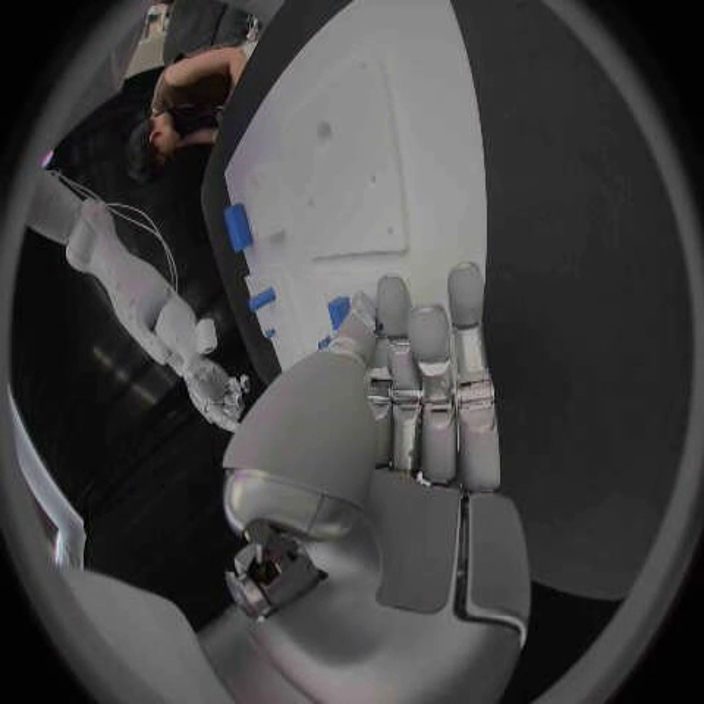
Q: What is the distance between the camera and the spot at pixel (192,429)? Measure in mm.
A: 1032 millimeters
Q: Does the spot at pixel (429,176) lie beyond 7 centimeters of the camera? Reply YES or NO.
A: YES
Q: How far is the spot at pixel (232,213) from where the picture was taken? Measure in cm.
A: 24.2 centimeters
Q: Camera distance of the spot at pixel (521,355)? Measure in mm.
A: 103 millimeters
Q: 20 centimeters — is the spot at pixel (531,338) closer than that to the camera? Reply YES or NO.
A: YES
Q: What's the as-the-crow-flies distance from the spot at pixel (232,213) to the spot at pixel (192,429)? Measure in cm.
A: 133.5 centimeters
